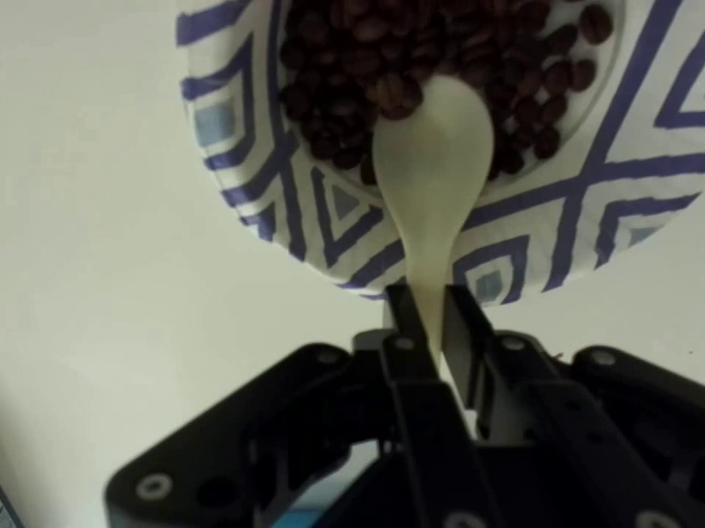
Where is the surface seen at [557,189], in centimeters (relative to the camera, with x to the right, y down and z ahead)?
(6.2, -2.3, 16.9)

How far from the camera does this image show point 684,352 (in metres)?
0.265

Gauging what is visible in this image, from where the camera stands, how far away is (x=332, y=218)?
16.9 centimetres

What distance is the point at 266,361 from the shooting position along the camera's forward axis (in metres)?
0.240

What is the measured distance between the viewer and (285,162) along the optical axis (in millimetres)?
156

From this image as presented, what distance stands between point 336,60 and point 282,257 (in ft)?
0.252

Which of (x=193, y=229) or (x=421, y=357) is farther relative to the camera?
(x=193, y=229)

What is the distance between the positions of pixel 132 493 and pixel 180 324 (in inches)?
5.72

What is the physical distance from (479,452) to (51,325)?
186 millimetres

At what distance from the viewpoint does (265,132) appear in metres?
0.147

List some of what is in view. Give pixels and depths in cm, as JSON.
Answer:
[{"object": "white spoon", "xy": [438, 157], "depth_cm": 16.3}]

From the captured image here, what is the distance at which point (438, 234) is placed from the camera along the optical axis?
0.537 ft

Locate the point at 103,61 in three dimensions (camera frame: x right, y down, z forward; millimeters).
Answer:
(-70, -57, 149)

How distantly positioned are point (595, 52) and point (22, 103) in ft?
0.541

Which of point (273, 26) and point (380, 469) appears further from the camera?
point (273, 26)

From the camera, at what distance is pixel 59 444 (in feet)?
0.868

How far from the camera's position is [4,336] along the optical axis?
214 millimetres

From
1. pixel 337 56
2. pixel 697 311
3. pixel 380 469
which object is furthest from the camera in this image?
pixel 697 311
